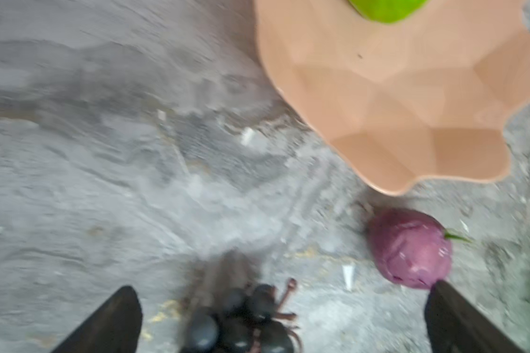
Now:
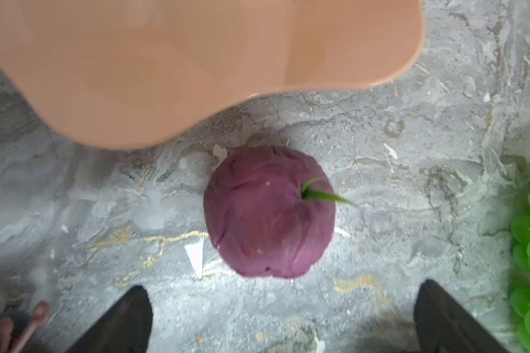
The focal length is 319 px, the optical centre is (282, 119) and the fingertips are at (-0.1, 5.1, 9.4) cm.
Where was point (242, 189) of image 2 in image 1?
[409, 229]
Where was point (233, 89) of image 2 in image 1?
[410, 171]
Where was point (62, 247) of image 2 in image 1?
[280, 253]
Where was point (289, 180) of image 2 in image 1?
[436, 228]
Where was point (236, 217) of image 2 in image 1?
[408, 244]
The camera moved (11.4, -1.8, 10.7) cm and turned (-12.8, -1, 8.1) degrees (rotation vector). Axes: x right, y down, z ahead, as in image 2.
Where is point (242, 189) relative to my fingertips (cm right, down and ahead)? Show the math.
Match in image 1: (409, 229)
Lens distortion: small
With the camera's turn undone = (409, 229) rotated by (12.8, 1, -8.1) degrees = (419, 136)
Shift in x = 419 − 242 = 177 px
Pixels from centre = 419 − 282 = 137 px
Depth = (focal length × move right − pixels from centre × move ahead) ÷ shift = (319 × 11.4 − 137 × 10.7) ÷ 177 = (3636.6 − 1465.9) ÷ 177 = 2170.7 ÷ 177 = 12.3 cm
Right of the camera ≈ -1.6 cm
Down from the camera ≈ 2.5 cm
Offset = (right, down, depth) − fingertips = (-1.6, 2.5, 12.3) − (-0.1, 5.1, 9.4) = (-1.5, -2.6, 2.9) cm
Between the fingers? no
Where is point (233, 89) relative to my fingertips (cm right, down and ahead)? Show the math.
Match in image 1: (410, 171)
Lens distortion: small
With the camera's turn undone = (410, 171) rotated by (12.8, 1, -8.1) degrees = (417, 81)
Shift in x = 417 − 233 = 184 px
Pixels from centre = 417 − 282 = 135 px
Depth = (focal length × move right − pixels from centre × move ahead) ÷ shift = (319 × 11.4 − 135 × 10.7) ÷ 184 = (3636.6 − 1444.5) ÷ 184 = 2192.1 ÷ 184 = 11.9 cm
Right of the camera = (x − centre x) × depth ÷ focal length = (233 − 282) × 11.9 ÷ 319 = -1.8 cm
Down from the camera = (y − centre y) × depth ÷ focal length = (89 − 119) × 11.9 ÷ 319 = -1.1 cm
Offset = (right, down, depth) − fingertips = (-1.8, -1.1, 11.9) − (-0.1, 5.1, 9.4) = (-1.7, -6.2, 2.5) cm
Between the fingers? no
